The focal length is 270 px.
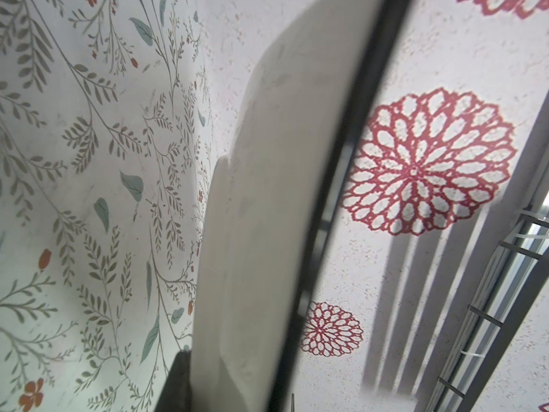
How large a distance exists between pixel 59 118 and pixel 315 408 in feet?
3.009

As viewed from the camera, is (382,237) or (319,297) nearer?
(382,237)

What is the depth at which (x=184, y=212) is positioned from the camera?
0.290m

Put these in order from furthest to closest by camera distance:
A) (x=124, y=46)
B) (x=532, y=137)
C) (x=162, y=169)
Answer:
1. (x=532, y=137)
2. (x=162, y=169)
3. (x=124, y=46)

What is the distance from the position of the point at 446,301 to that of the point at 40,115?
2.079ft

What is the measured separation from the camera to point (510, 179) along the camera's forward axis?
443 millimetres

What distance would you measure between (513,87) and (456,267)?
258 millimetres

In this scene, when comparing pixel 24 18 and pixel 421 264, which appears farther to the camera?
pixel 421 264

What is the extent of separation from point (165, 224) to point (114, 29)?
153 millimetres

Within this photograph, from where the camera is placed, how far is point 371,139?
430mm

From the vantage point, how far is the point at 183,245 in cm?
28.8

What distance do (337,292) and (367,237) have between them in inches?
5.36

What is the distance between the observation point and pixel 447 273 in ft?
1.739

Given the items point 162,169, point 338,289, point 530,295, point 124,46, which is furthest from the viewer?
point 338,289

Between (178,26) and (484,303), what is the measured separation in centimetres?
47.4

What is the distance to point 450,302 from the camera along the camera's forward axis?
22.06 inches

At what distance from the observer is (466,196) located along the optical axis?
46.1 centimetres

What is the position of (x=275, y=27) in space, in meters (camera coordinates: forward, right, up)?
(0.366, -0.003, 0.216)

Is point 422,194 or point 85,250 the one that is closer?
point 85,250

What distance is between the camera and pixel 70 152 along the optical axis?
0.444 feet

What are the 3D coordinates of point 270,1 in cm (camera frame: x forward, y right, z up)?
(35.2, -0.8, 23.8)

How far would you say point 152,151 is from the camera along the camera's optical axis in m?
0.223

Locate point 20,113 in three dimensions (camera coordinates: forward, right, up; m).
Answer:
(0.106, -0.119, 0.042)
